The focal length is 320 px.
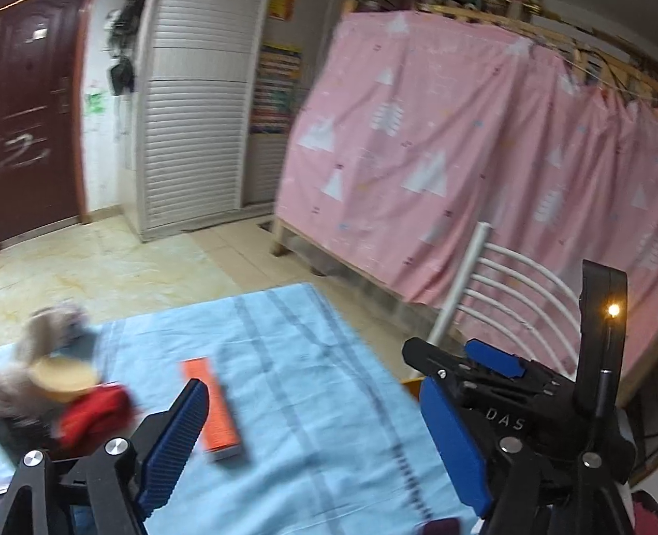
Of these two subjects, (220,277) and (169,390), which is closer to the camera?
(169,390)

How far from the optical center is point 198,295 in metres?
1.504

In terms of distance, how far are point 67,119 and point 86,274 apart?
1.166 meters

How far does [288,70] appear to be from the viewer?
198.2 cm

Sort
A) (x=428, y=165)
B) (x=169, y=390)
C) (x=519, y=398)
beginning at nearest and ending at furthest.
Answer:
(x=519, y=398), (x=169, y=390), (x=428, y=165)

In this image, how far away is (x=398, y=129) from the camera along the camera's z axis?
4.346 ft

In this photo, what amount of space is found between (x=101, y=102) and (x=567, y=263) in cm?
280.0

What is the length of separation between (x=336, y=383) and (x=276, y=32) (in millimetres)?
2290

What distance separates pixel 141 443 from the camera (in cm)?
6.3

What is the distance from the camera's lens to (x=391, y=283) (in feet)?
4.600

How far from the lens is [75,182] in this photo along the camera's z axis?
5.665 feet

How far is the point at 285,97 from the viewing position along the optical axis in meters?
2.101

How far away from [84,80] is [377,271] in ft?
7.477

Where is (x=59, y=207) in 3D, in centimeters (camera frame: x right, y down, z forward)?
(-197.7, -51.0, 170.7)

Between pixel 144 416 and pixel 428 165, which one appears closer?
pixel 144 416

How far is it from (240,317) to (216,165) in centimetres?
188.0

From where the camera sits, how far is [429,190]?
127.8cm

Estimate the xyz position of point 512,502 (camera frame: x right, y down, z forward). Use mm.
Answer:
(41, 49, 46)

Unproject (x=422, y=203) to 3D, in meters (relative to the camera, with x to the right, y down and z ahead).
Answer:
(0.398, -0.277, 1.299)

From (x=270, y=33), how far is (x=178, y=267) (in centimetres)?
166.6

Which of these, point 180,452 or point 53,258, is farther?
point 53,258

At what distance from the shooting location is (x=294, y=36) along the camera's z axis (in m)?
1.849

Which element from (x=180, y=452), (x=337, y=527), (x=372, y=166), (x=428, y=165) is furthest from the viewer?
(x=372, y=166)
